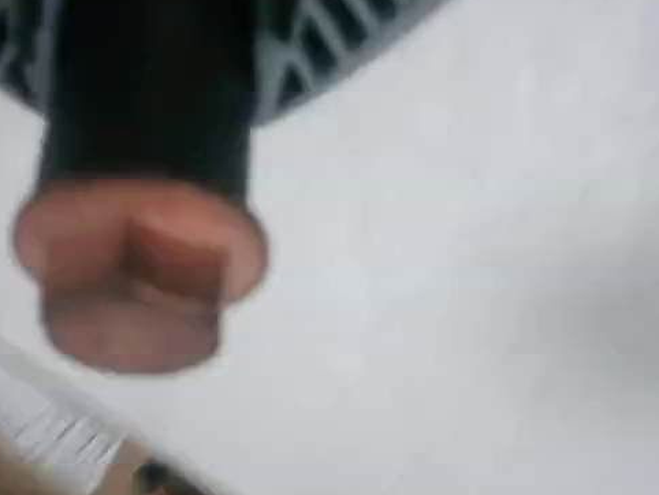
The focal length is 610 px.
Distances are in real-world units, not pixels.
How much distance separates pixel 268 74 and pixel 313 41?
1.1cm

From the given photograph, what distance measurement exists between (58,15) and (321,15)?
0.156 feet

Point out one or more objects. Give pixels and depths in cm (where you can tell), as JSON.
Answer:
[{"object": "white foam sheet", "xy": [514, 238]}, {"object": "black cylindrical sleeve", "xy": [151, 18], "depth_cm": 10.2}, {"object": "open brown cardboard box", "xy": [8, 443]}, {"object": "bolt", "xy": [140, 264], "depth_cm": 9.5}]

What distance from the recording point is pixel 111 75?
0.10m

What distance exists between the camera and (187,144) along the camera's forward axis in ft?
0.31

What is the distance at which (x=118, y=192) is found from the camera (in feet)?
0.30

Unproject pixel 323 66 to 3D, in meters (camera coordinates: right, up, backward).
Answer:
(-0.001, 0.033, -0.111)

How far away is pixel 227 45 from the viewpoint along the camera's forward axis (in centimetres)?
10.7

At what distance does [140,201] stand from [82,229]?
0.01 metres

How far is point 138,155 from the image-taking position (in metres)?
0.09

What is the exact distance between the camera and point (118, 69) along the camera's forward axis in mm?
98

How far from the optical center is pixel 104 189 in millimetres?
91

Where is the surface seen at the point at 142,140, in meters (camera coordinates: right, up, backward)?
(-0.028, 0.016, -0.092)

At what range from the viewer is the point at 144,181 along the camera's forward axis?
0.09m
